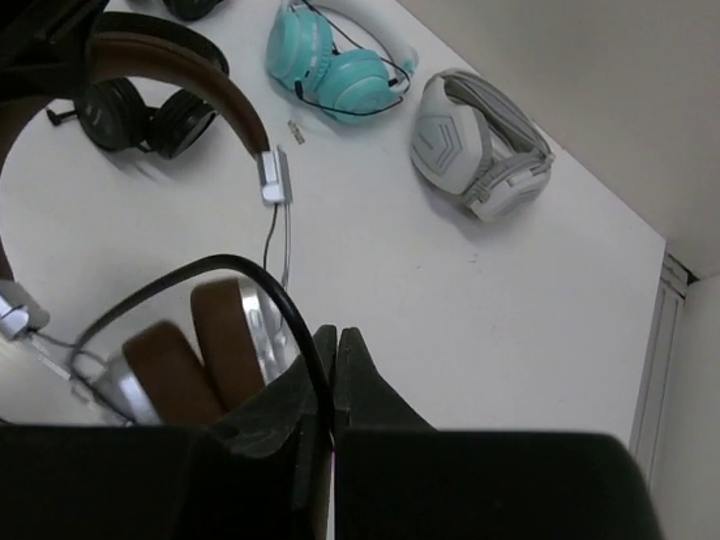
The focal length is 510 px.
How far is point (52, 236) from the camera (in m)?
0.426
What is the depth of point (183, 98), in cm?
44.9
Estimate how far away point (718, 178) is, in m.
0.713
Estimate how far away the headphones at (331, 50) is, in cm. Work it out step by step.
Actual span ≈ 16.8 cm
Endpoints: (275, 19), (405, 92)
Apparent span = √((405 − 275)² + (92 − 19)²) = 149 px
Depth = focal length × actual span / apparent span = 510 × 16.8 / 149 = 57.5 cm
